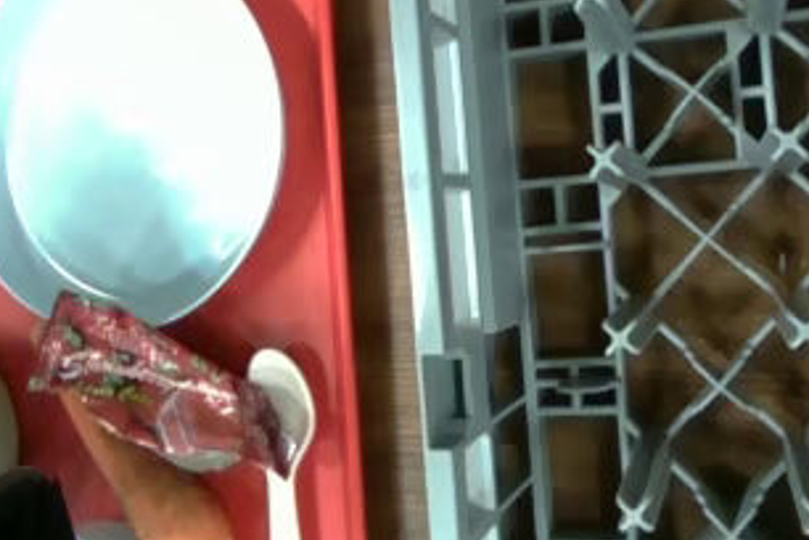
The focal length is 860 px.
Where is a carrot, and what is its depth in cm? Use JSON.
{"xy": [183, 528], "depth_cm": 36.7}
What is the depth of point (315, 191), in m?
0.38
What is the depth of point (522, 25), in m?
0.35
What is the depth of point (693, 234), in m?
0.33
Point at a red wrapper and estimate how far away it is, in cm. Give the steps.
Pixel: (159, 395)
Opposite edges: (46, 331), (286, 466)
Size in pixels = √((286 - 46)² + (466 - 331)²) = 275 px
Real size ≈ 12.1 cm
Distance = focal length · real size / size in pixels = 860 · 12.1 / 275 = 37.8 cm
